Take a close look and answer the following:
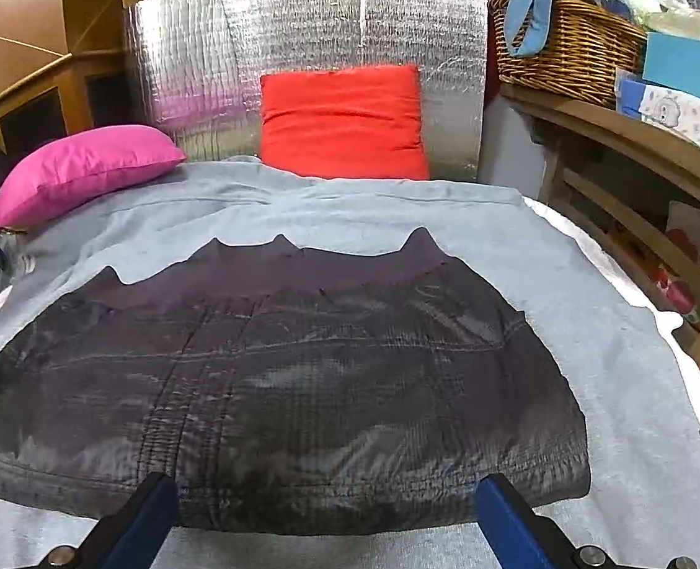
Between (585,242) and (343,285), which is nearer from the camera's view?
(343,285)

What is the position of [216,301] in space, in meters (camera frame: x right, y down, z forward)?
(-0.125, 0.014, 0.346)

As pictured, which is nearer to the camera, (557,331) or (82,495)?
(82,495)

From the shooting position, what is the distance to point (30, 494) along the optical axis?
178 millimetres

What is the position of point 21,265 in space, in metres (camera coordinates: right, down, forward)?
(-0.681, -0.083, 0.586)

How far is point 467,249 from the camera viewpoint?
0.515 m

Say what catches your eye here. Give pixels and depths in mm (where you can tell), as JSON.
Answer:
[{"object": "dark quilted garment", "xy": [266, 387], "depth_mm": 238}, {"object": "wicker basket", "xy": [564, 44]}]

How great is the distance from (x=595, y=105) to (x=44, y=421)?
0.865 meters

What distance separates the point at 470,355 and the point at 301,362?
0.399 ft

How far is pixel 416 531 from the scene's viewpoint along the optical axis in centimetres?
20.8

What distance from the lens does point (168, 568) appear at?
0.559ft

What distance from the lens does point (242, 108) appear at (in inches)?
39.18

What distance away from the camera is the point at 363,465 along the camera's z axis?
0.641 ft

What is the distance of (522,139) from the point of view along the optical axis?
1002 millimetres

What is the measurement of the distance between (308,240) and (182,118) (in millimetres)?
771

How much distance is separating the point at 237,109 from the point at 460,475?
42.78 inches

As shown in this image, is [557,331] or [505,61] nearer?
[557,331]

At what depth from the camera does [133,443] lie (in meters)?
0.197
